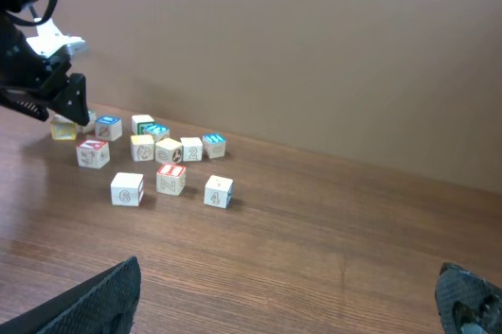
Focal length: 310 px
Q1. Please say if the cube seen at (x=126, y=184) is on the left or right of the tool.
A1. left

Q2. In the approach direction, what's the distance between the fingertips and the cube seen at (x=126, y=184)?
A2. 9.7 inches

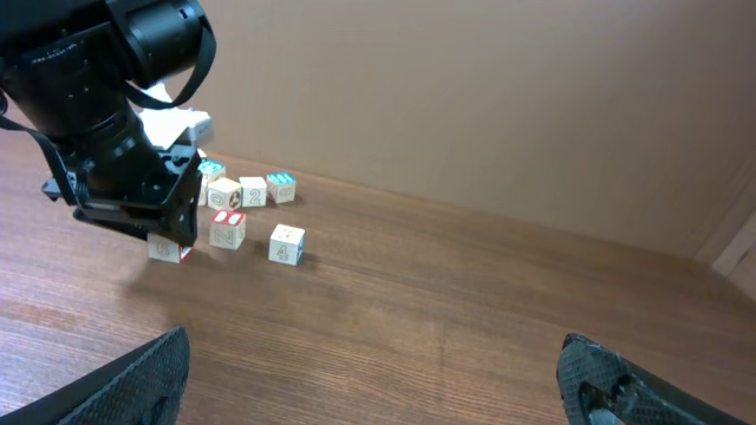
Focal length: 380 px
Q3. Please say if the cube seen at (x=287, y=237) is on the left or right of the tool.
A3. left

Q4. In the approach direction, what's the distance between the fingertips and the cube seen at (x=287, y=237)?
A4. 10.9 inches

